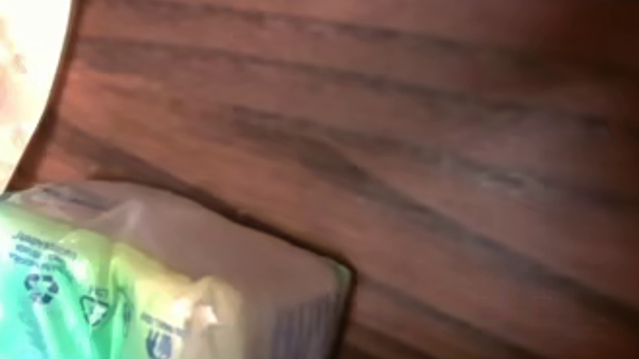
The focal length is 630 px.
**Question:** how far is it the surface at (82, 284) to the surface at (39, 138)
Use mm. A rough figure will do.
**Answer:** 41 mm

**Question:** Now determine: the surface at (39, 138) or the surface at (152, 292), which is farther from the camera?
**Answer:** That would be the surface at (39, 138).

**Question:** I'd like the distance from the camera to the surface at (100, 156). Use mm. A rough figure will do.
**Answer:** Depth: 105 mm.

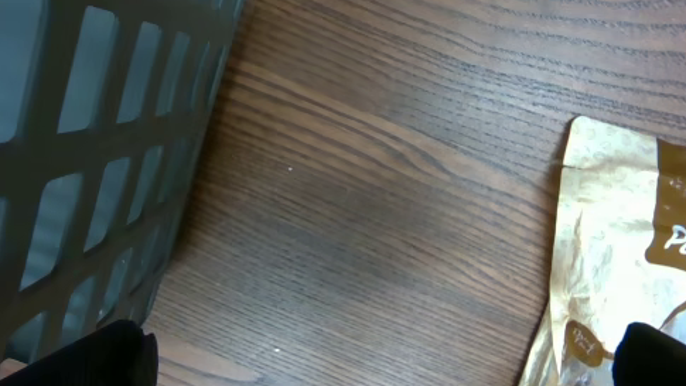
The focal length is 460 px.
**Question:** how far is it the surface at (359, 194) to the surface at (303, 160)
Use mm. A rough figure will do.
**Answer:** 35 mm

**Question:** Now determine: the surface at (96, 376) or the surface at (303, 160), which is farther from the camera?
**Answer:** That would be the surface at (303, 160).

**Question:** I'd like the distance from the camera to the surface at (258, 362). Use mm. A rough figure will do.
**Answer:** Depth: 270 mm.

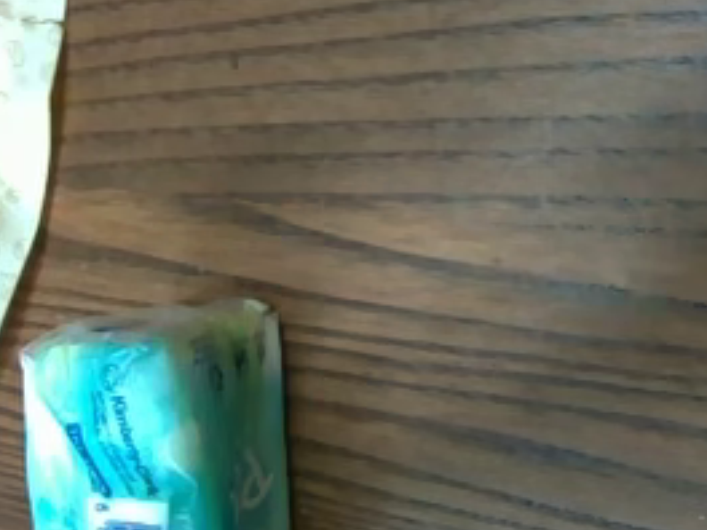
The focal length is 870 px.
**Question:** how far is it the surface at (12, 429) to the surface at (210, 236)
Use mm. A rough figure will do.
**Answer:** 71 mm

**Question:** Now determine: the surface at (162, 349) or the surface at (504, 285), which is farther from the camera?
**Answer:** That would be the surface at (504, 285).

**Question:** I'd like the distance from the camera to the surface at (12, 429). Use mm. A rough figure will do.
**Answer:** Depth: 206 mm.

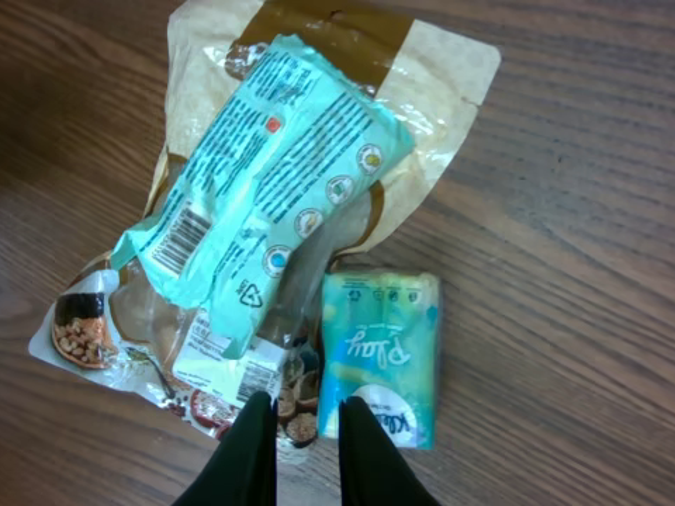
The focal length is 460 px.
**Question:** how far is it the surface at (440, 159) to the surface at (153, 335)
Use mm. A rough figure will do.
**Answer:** 155 mm

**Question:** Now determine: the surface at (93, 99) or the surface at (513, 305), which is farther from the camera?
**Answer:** That would be the surface at (93, 99).

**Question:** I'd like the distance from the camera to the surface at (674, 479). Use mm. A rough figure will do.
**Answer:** Depth: 198 mm.

